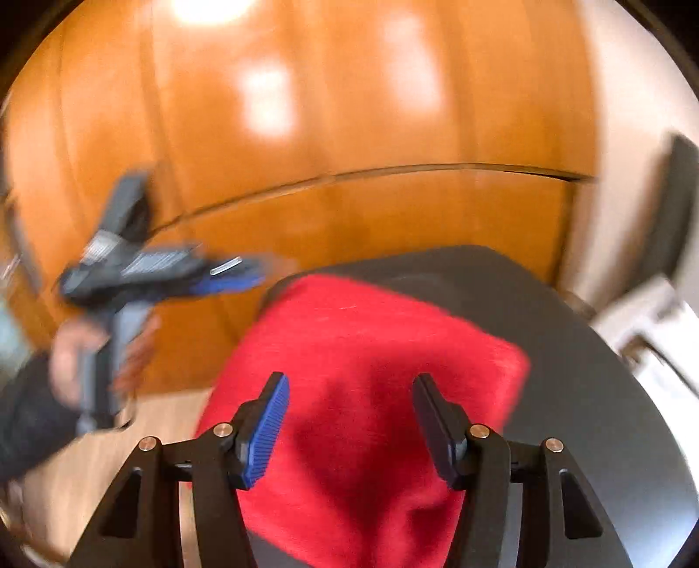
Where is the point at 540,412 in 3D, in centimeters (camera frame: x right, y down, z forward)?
(22.8, 12.6, 24.3)

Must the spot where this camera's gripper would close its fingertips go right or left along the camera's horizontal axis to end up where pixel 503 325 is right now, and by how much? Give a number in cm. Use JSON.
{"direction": "right", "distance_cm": 24.0}

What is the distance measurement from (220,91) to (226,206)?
0.275 m

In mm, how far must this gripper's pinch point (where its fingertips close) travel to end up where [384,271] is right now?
429

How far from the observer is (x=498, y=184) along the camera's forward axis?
59.1 centimetres

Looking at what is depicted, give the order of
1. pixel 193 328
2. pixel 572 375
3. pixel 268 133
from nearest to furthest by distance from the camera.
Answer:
1. pixel 572 375
2. pixel 268 133
3. pixel 193 328

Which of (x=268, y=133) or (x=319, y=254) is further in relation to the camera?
(x=319, y=254)

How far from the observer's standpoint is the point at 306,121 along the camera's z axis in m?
0.468

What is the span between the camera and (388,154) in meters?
0.532

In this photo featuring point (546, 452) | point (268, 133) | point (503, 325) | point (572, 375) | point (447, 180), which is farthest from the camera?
point (447, 180)

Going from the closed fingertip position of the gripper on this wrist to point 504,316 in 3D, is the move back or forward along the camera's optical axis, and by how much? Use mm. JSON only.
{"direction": "forward", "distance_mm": 254}

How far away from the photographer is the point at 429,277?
497mm

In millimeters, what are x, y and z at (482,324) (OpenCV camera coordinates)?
(205, 28, 378)

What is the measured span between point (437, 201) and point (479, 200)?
12.6 centimetres

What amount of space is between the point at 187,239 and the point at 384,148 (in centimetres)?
51.2

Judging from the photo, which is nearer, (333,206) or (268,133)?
(268,133)

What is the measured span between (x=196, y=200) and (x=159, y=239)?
0.152 metres

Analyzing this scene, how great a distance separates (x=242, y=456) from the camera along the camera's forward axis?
0.072m

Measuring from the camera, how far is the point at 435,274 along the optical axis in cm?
50.4

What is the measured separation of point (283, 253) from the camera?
0.629 m

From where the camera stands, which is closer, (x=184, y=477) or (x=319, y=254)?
(x=184, y=477)

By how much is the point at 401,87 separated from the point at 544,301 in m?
0.534

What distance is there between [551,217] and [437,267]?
21.14 inches

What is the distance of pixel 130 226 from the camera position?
11.2cm

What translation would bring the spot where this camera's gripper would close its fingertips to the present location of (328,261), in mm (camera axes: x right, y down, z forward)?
(-50, -147, 528)

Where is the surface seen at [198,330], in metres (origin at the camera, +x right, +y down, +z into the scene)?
(-0.441, 0.070, 0.709)

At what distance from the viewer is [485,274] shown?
48.7cm
